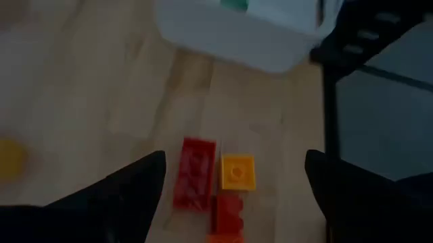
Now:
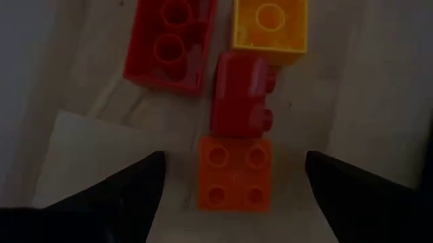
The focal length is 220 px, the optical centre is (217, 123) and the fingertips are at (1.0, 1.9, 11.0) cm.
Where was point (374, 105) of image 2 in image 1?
[293, 209]
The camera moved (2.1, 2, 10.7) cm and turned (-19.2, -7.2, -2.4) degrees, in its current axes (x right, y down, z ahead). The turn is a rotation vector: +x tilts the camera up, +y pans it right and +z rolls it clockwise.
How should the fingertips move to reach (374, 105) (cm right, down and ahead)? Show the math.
Same point in image 1: (293, 209)
Lens distortion: small
Corrected for the turn = (293, 209) rotated by (19.2, 7.2, 2.4) degrees = (317, 137)
Parallax in x = 317 - 374 = -57 px
Pixels from centre = 317 - 217 = 100 px
Depth = (focal length · move right - pixels from centre · move ahead) / parallax = (220 · 2.1 - 100 · 10.7) / (-57) = (462 - 1070) / (-57) = -608 / (-57) = 10.7 cm
Right of the camera = (x - centre x) · depth / focal length = (374 - 217) · 10.7 / 220 = 7.6 cm
Down from the camera = (y - centre y) · depth / focal length = (105 - 123) · 10.7 / 220 = -0.9 cm
Offset = (right, down, depth) - fingertips = (7.6, -0.9, 10.7) - (1.0, 1.9, 11.0) = (6.6, -2.8, -0.3) cm
Is that point where the fingertips would close? no
